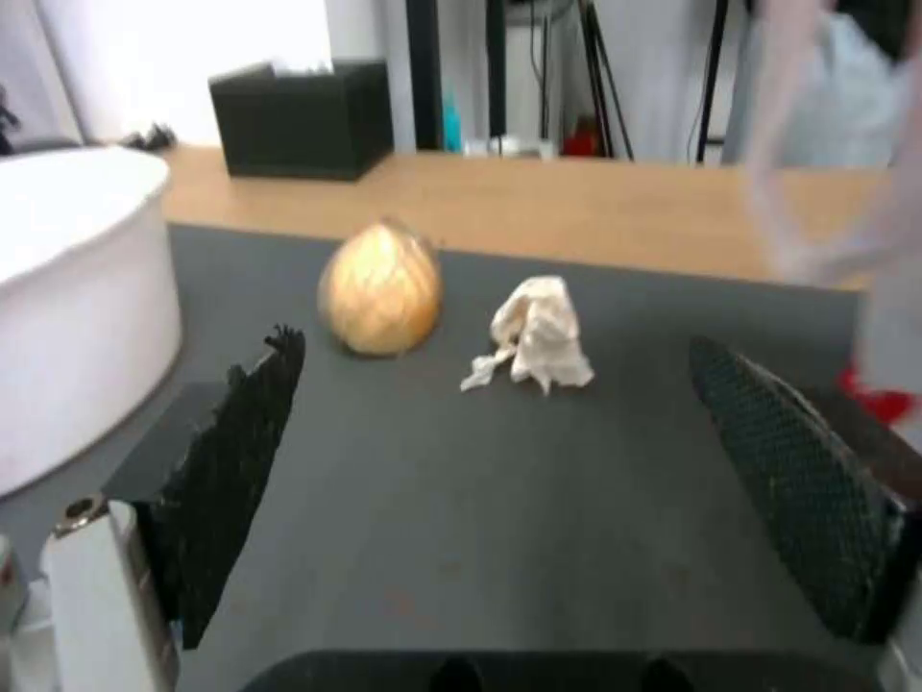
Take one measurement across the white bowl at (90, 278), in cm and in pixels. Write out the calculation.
Real span ≈ 19.8 cm
Edges: (90, 149), (90, 444)
Apparent span = 444 - 149 = 295 px
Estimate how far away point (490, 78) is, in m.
1.265
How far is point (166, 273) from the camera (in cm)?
30.8
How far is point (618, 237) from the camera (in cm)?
43.4
